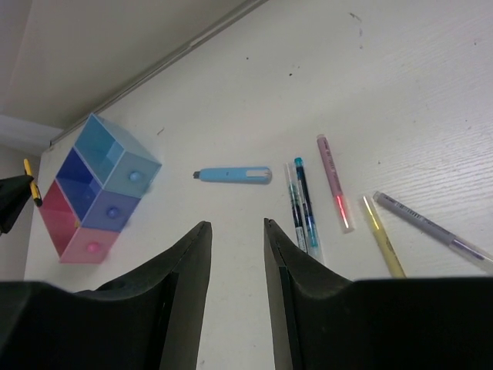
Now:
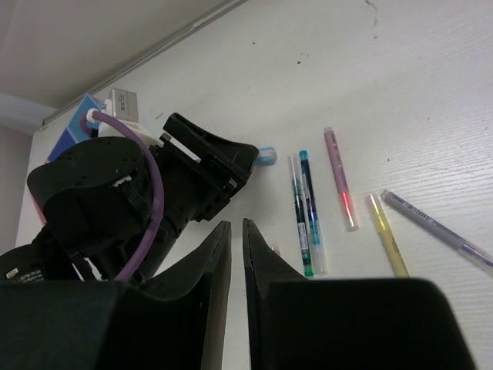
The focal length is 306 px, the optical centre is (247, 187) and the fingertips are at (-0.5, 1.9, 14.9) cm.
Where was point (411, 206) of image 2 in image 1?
[403, 206]
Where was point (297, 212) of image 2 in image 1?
[295, 217]
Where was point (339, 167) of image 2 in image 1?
[332, 172]
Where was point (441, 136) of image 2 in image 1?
[427, 138]
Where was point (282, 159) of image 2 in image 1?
[278, 168]
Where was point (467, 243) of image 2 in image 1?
[458, 238]
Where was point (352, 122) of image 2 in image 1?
[343, 129]
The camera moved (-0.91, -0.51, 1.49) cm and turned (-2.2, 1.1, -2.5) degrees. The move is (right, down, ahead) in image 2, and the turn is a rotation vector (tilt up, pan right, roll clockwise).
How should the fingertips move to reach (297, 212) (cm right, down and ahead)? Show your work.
In image 1: (295, 217)
Lens distortion: small
Without the rotation = (295, 217) rotated by (2.2, -1.1, 2.5) degrees = (288, 207)
Parallax in x = 288 - 297 = -9 px, too small to triangulate
Depth: about 34.9 cm
Right of the camera = (x - centre x) * depth / focal length = (297 - 247) * 34.9 / 306 = 5.7 cm
Down from the camera = (y - centre y) * depth / focal length = (212 - 187) * 34.9 / 306 = 2.9 cm
Offset = (right, down, depth) - fingertips = (5.7, 2.9, 34.9) - (-0.5, 1.9, 14.9) = (6.2, 1.0, 20.0) cm
Would closing now pinch that exact spot? no
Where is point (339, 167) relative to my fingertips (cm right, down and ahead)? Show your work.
In image 1: (332, 172)
Lens distortion: small
Without the rotation = (332, 172) rotated by (2.2, -1.1, 2.5) degrees = (327, 164)
Parallax in x = 327 - 339 = -12 px
Pixels from centre = 327 - 247 = 80 px
Depth = (focal length * move right - pixels from centre * move ahead) / parallax = (306 * (-0.91) - 80 * 1.49) / (-12) = (-278.46 - 119.2) / (-12) = -397.66 / (-12) = 33.1 cm
Right of the camera = (x - centre x) * depth / focal length = (339 - 247) * 33.1 / 306 = 10.0 cm
Down from the camera = (y - centre y) * depth / focal length = (167 - 187) * 33.1 / 306 = -2.2 cm
Offset = (right, down, depth) - fingertips = (10.0, -2.2, 33.1) - (-0.5, 1.9, 14.9) = (10.5, -4.1, 18.2) cm
Would closing now pinch that exact spot? no
